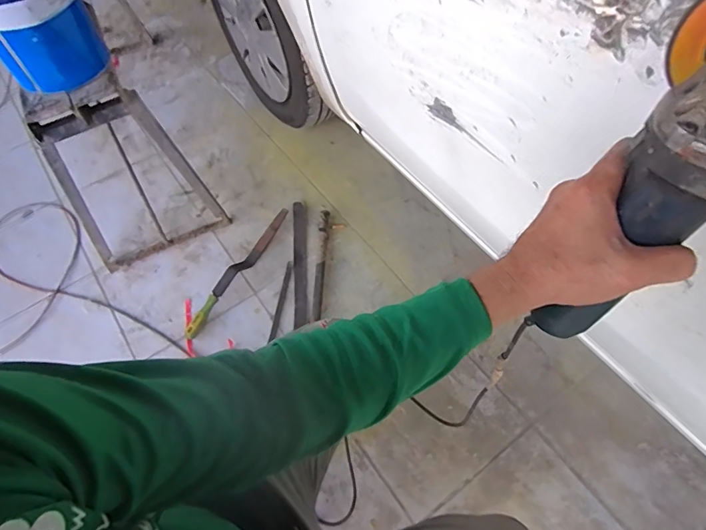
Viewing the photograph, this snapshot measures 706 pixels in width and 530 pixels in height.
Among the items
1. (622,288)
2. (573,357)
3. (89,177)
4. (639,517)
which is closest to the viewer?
(622,288)

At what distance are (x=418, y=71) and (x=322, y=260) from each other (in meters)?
0.587

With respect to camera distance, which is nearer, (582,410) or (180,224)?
(582,410)

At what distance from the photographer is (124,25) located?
1795mm

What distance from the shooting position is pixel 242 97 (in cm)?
153.2

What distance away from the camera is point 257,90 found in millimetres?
1443

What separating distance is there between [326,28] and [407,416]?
770 mm

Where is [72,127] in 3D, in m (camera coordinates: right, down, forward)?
(-0.539, -0.265, 0.844)

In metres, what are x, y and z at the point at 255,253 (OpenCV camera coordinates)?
(-0.255, -0.030, 1.146)

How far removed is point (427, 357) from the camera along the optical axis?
0.339 meters

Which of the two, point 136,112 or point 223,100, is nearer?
point 136,112

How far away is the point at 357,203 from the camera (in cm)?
121.4

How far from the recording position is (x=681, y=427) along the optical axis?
2.092 ft

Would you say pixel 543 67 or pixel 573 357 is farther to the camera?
pixel 573 357

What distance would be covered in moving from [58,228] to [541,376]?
4.451 feet

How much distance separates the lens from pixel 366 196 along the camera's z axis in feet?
4.026

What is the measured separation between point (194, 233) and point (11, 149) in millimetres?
813

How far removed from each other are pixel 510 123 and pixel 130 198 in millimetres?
1144

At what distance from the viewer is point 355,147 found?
1337 mm

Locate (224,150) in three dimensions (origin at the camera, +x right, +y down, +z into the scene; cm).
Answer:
(-40.1, -35.9, 137.3)

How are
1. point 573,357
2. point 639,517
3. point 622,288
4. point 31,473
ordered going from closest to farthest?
point 31,473 → point 622,288 → point 639,517 → point 573,357

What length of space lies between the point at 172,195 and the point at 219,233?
24.3 cm

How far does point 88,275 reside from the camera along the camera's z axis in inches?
45.69
